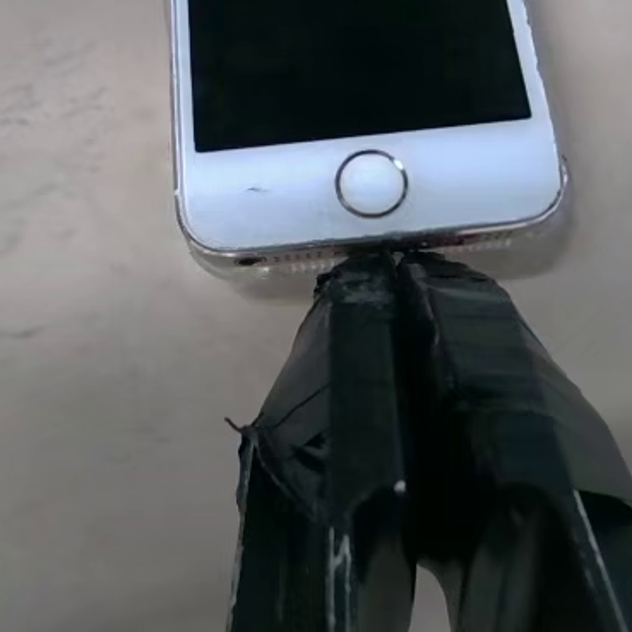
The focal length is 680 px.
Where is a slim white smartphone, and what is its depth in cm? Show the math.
Location: (362, 100)
Edge pixels: (172, 42), (527, 20)
Size in the image = √((527 - 172)² + (42 - 20)²) = 356 px
Actual size ≈ 5.7 cm
Distance = focal length × actual size / size in the image = 680 × 5.7 / 356 = 10.9 cm
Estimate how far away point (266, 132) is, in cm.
10.3
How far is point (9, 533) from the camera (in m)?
0.098
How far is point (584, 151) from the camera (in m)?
0.110
